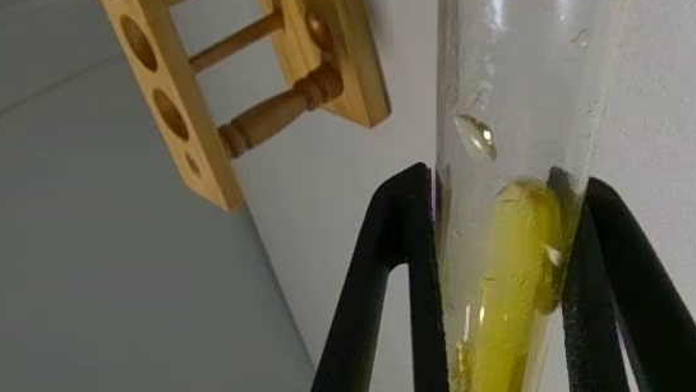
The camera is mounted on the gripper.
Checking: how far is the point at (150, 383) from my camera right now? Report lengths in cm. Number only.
63.2
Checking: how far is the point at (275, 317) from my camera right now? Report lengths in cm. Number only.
68.4
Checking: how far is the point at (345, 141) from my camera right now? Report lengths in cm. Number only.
42.7
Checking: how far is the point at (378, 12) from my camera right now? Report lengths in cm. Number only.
33.6
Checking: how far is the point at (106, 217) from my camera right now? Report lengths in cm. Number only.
56.9
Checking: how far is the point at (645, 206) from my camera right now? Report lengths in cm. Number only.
26.7
